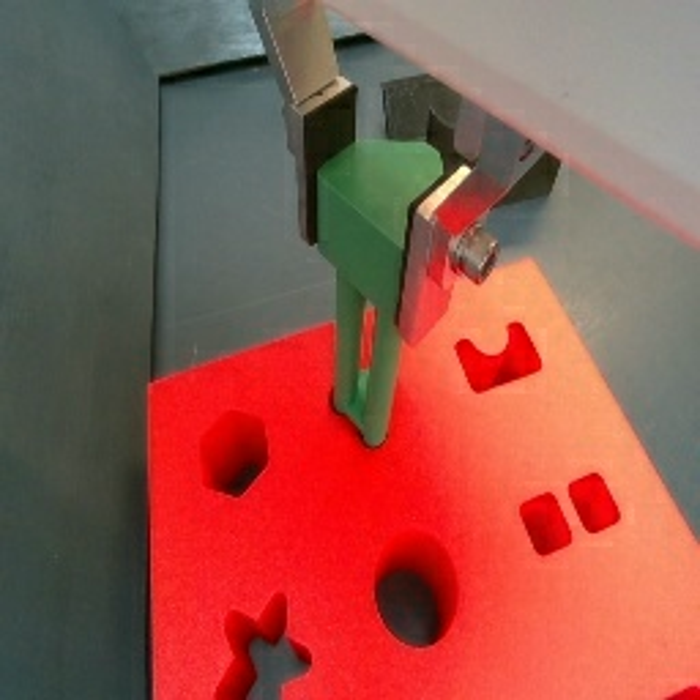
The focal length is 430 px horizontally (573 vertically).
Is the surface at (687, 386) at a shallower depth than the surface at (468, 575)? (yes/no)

no

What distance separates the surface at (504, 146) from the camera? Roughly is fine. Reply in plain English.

Looking through the camera, the surface at (504, 146) is about 4 inches away.

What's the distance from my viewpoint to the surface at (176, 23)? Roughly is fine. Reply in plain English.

The distance between the lens and the surface at (176, 23) is 17 inches.

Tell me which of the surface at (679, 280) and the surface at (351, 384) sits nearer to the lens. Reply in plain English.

Comparing the surface at (679, 280) with the surface at (351, 384), the nearer to the camera is the surface at (351, 384).

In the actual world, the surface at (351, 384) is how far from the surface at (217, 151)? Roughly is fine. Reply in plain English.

As the crow flies, the surface at (351, 384) to the surface at (217, 151) is 11 inches.

